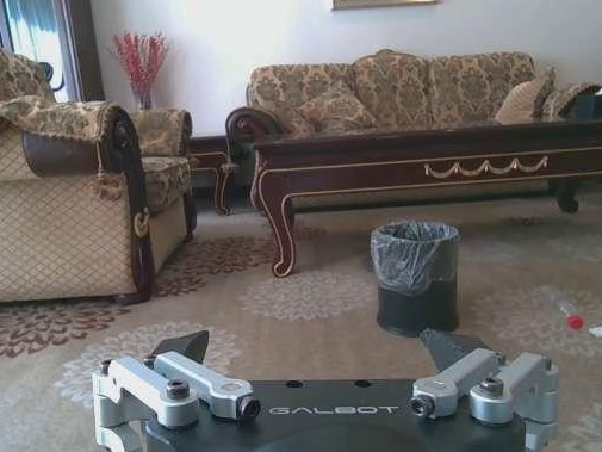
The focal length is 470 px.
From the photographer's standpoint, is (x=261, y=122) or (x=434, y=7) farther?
(x=434, y=7)

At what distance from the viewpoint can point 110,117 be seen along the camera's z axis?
1.357 metres

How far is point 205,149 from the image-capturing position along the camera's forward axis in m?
2.908

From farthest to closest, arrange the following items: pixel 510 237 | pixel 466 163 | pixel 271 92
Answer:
pixel 271 92, pixel 510 237, pixel 466 163

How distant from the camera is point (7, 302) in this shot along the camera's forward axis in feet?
5.458

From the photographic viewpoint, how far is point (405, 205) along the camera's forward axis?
2954 mm

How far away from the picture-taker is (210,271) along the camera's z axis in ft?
6.255

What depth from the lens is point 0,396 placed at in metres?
1.071

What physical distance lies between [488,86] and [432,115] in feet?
1.415

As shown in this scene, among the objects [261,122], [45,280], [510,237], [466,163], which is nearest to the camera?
[45,280]

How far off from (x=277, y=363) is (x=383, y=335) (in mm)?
304

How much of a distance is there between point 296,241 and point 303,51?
1922mm

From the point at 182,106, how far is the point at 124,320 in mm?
2364

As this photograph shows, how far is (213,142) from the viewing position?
289.4cm

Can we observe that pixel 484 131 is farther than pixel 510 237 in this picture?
No

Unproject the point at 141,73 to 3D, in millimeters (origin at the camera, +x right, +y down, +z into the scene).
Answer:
(-1165, -1113, 3416)

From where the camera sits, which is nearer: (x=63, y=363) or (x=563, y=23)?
(x=63, y=363)

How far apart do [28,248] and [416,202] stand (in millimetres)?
2169

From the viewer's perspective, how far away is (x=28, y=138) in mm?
1303

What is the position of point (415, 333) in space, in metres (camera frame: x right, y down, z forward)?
(0.301, 0.283, 1.237)

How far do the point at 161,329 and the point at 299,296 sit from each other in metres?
0.459

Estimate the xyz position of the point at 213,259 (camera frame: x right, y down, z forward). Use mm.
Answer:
(-384, 148, 2076)

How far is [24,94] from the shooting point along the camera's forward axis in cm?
193.7
